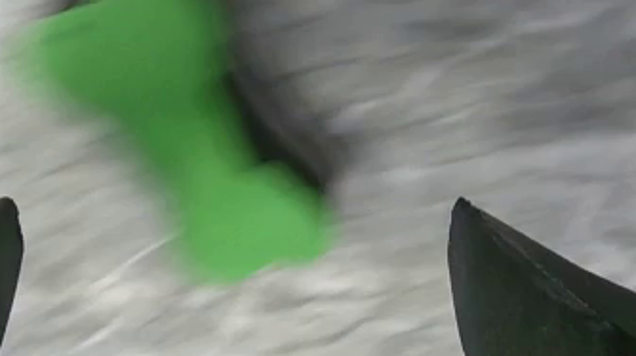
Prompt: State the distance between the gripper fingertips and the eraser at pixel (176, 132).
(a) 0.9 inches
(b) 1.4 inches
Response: a

